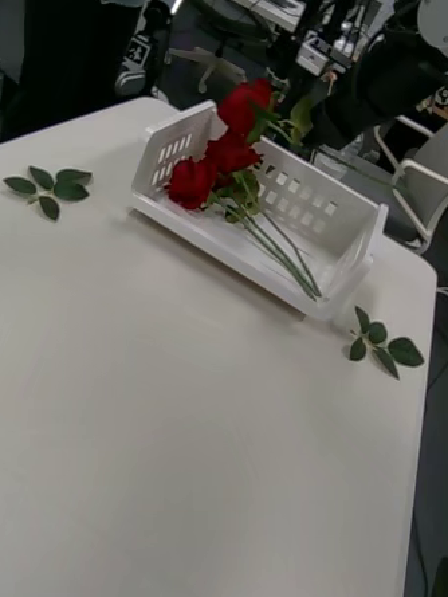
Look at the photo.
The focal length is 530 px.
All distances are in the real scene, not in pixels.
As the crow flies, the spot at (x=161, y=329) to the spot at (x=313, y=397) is 0.207 metres.
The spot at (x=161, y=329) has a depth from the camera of 0.635 metres.
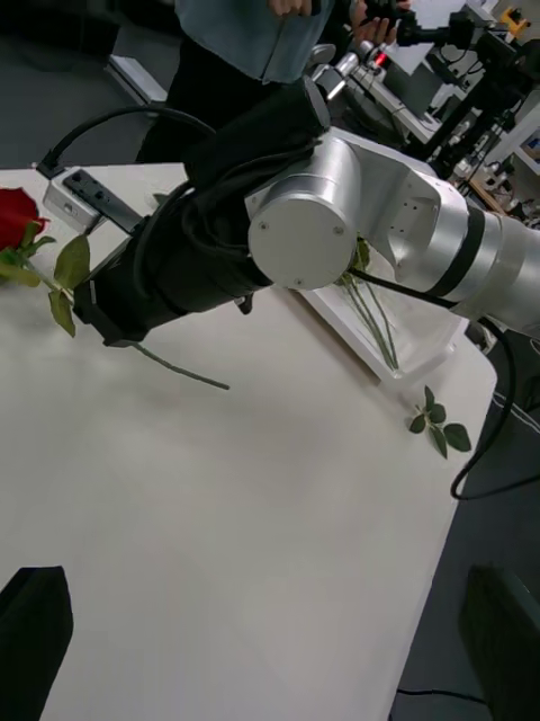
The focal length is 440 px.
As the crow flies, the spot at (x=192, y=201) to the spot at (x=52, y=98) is 2.246 metres.
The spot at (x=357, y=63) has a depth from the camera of 1.894 metres.
